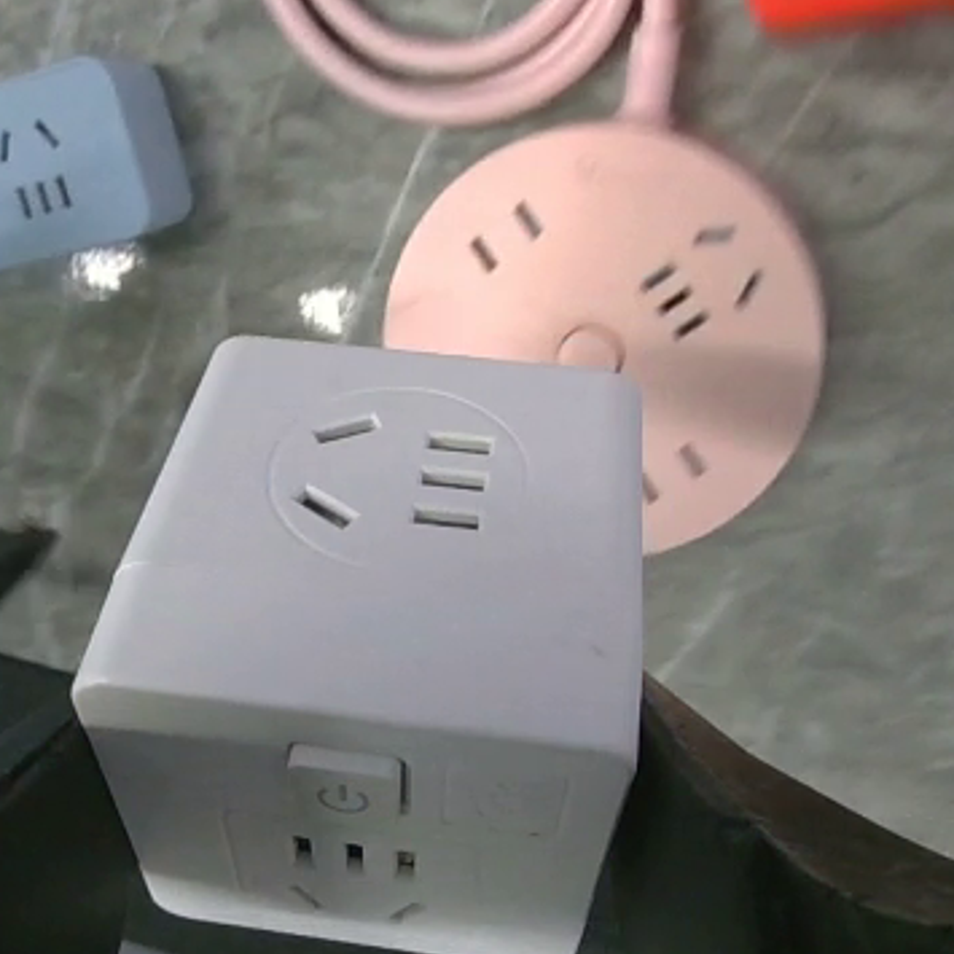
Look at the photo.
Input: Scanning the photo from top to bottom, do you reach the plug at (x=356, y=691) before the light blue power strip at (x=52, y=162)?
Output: no
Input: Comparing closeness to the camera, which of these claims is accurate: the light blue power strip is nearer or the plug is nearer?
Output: the plug is nearer
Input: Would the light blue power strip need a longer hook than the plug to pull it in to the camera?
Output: yes
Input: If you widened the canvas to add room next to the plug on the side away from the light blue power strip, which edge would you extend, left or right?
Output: right
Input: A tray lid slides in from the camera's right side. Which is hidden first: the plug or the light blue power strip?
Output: the plug
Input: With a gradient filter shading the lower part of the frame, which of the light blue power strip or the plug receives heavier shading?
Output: the plug
